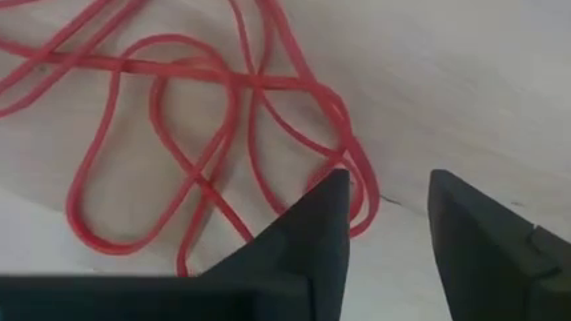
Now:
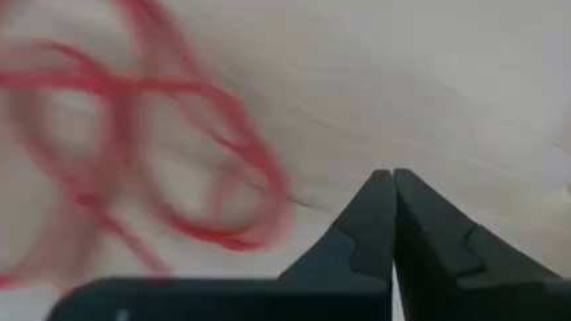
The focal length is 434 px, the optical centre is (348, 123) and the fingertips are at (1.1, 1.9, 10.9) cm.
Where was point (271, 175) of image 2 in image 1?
[362, 170]
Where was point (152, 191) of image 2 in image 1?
[259, 178]
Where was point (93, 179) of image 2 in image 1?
[208, 163]
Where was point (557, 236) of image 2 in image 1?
out of view
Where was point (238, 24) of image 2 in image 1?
[348, 27]
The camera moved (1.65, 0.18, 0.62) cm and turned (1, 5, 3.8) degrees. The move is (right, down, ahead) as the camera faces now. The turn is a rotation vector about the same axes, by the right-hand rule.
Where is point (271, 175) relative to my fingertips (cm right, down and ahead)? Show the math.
In image 1: (362, 170)
Lens distortion: small
Without the rotation = (362, 170) rotated by (-1, -5, -3.8) degrees = (327, 178)
Disparity in x = 327 − 271 = 56 px
Pixels from centre = 327 − 348 = -21 px
Depth = (focal length × move right − pixels from centre × move ahead) / disparity = (434 × 1.65 − (-21) × 0.62) / 56 = (716.1 − (-13.02)) / 56 = 729.12 / 56 = 13.0 cm
Right of the camera = (x − centre x) × depth / focal length = (271 − 348) × 13.0 / 434 = -2.3 cm
Down from the camera = (y − centre y) × depth / focal length = (175 − 123) × 13.0 / 434 = 1.6 cm
Offset = (right, down, depth) − fingertips = (-2.3, 1.6, 13.0) − (1.1, 1.9, 10.9) = (-3.4, -0.3, 2.1) cm
Between the fingers? no
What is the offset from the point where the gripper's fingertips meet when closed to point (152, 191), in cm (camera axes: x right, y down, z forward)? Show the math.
In image 1: (259, 178)
Lens distortion: small
Without the rotation = (259, 178) rotated by (-1, -5, -3.8) degrees = (223, 194)
Disparity in x = 223 − 152 = 71 px
Pixels from centre = 223 − 348 = -125 px
Depth = (focal length × move right − pixels from centre × move ahead) / disparity = (434 × 1.65 − (-125) × 0.62) / 71 = (716.1 − (-77.5)) / 71 = 793.6 / 71 = 11.2 cm
Right of the camera = (x − centre x) × depth / focal length = (152 − 348) × 11.2 / 434 = -5.1 cm
Down from the camera = (y − centre y) × depth / focal length = (191 − 123) × 11.2 / 434 = 1.8 cm
Offset = (right, down, depth) − fingertips = (-5.1, 1.8, 11.2) − (1.1, 1.9, 10.9) = (-6.2, -0.1, 0.3) cm
Between the fingers? no
